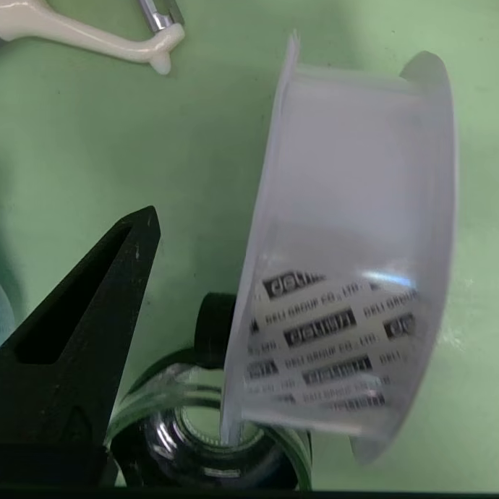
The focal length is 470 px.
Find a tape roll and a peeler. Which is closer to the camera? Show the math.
Tape roll: at (349, 231), depth ≈ 8.6 cm
Peeler: at (45, 22), depth ≈ 16.6 cm
Depths: 8.6 < 16.6
Closer to the camera: tape roll
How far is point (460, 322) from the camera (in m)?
0.197
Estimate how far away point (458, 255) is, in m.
0.192
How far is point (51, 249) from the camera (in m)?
0.192
